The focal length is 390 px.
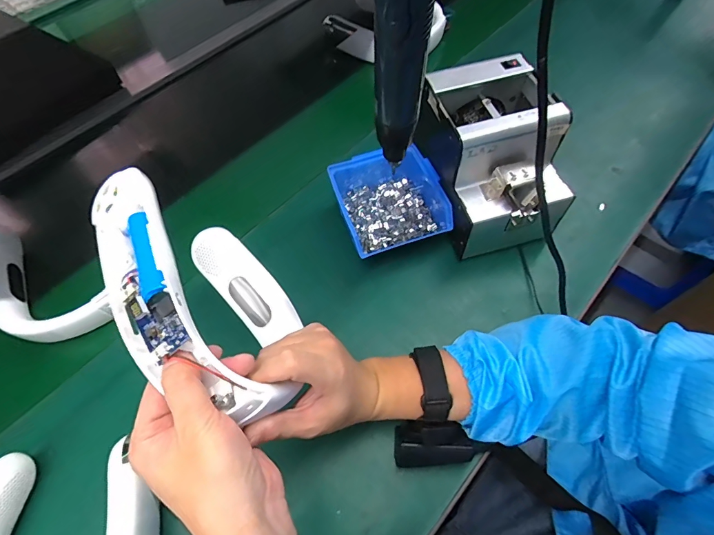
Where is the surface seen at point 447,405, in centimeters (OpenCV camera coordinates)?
(8.0, 12.3, 34.2)

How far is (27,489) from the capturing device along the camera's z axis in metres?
0.37

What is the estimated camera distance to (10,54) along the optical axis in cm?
74.2

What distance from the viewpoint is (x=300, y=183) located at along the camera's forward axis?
57.1cm

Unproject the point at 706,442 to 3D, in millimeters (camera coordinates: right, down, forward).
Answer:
(232, 117, 256)

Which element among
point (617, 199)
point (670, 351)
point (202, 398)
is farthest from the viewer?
point (617, 199)

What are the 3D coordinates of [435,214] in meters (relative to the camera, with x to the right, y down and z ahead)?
(0.104, -0.069, 0.508)

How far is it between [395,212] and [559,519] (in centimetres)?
41.2

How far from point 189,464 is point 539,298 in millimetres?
399

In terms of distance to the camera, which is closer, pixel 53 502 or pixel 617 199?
pixel 53 502

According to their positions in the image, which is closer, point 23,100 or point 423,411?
point 423,411

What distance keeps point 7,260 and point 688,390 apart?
737mm

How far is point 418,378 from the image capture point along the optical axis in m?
0.35

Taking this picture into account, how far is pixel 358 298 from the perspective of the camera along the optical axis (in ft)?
1.59

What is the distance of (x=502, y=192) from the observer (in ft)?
1.41

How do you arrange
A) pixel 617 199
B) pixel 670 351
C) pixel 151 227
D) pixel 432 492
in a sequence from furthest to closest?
pixel 617 199 → pixel 432 492 → pixel 670 351 → pixel 151 227

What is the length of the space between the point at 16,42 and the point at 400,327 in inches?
35.71

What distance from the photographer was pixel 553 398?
0.32 metres

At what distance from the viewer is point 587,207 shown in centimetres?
51.0

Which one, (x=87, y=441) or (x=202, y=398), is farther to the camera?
(x=87, y=441)

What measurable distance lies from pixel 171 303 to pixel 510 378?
0.908 feet

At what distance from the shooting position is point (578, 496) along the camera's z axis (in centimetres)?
46.8

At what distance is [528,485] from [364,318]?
29.8 cm
